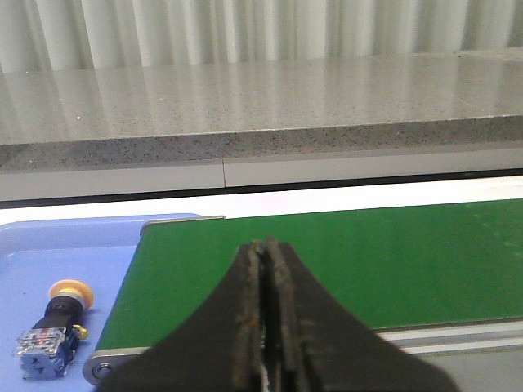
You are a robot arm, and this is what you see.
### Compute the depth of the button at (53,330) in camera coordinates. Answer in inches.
12

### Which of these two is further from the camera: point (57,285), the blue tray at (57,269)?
blue tray at (57,269)

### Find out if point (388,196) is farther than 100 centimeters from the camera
Nope.

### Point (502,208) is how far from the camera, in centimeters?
38

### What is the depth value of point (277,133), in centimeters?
55

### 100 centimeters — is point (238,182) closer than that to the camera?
Yep.

